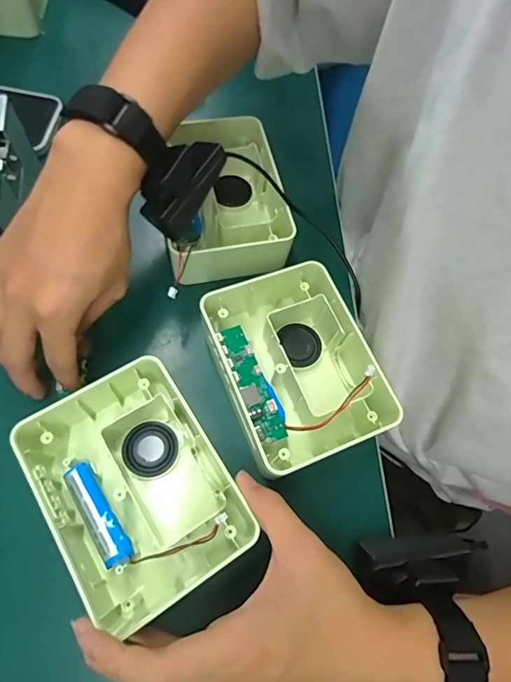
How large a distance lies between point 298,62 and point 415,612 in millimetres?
395

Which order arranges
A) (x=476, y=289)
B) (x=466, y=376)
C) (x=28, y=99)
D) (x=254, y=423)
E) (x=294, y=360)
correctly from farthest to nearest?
(x=28, y=99), (x=294, y=360), (x=254, y=423), (x=466, y=376), (x=476, y=289)

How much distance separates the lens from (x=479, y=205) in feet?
0.72

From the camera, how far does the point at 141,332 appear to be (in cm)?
35.9

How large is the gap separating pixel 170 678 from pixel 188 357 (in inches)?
8.59

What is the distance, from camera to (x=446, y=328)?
0.28 metres

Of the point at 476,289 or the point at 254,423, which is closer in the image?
the point at 476,289

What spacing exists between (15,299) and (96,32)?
38.0 centimetres

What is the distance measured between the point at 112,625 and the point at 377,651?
0.16 metres

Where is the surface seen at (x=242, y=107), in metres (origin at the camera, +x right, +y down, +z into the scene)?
(-0.013, -0.239, 0.442)

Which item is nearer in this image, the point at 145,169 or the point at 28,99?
the point at 145,169

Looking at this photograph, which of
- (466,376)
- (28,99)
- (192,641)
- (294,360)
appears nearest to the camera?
(192,641)

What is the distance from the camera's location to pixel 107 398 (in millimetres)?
328

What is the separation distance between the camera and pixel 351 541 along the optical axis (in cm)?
30.3

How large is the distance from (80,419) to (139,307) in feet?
0.34

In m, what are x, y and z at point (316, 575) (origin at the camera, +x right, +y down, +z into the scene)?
(0.034, 0.131, 0.240)

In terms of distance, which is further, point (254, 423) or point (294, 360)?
point (294, 360)

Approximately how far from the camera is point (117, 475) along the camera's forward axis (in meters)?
0.31

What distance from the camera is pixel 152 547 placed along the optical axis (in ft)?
0.96

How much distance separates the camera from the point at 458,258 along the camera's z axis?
247 millimetres

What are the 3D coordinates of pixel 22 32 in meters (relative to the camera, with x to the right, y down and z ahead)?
(-0.259, -0.341, 0.478)

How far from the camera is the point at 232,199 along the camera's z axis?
0.41 metres

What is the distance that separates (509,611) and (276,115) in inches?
18.06
